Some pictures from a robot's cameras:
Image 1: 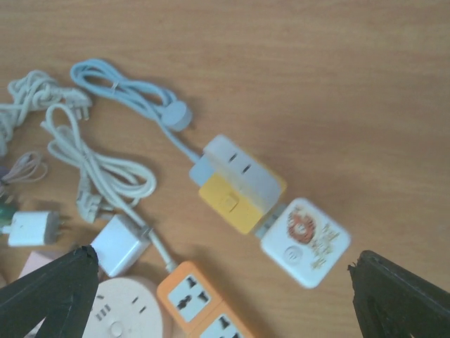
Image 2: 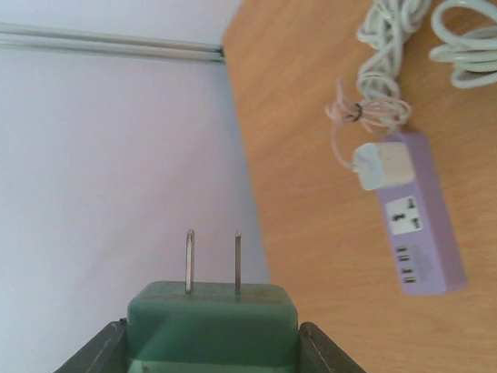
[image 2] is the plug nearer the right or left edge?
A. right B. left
A
